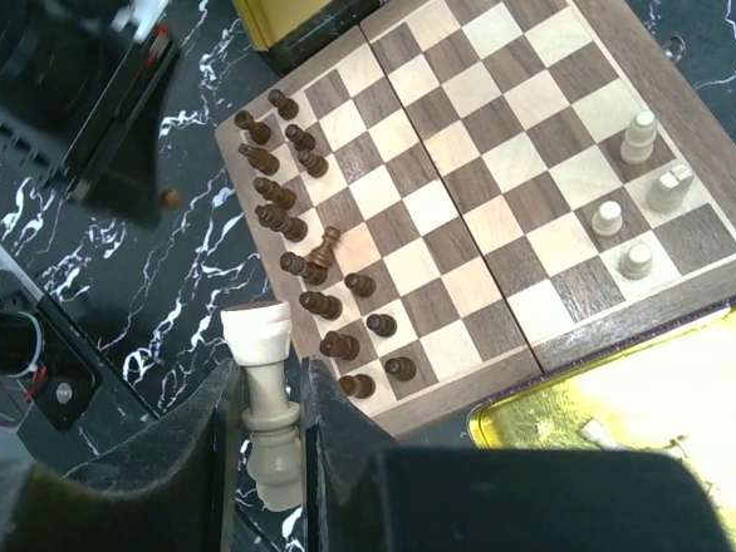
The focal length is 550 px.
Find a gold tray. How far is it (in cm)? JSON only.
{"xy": [719, 388], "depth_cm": 29.6}
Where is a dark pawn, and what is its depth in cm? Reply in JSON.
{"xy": [382, 323], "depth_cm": 34.5}
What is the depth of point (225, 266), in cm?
46.2
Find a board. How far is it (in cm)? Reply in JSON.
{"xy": [470, 100], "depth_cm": 36.2}
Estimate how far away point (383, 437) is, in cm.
9.2
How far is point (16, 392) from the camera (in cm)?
55.6
